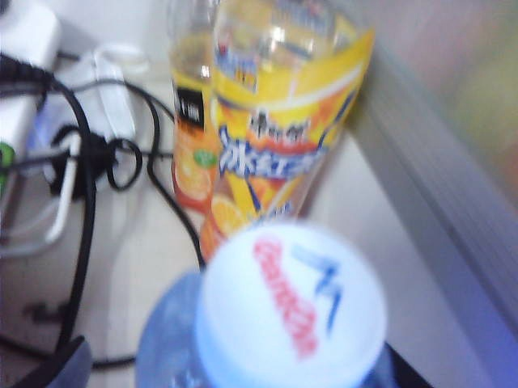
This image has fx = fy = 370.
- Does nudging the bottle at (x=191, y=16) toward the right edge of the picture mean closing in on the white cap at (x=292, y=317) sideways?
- Yes.
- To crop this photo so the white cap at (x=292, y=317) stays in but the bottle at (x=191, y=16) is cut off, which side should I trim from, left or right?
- Left.
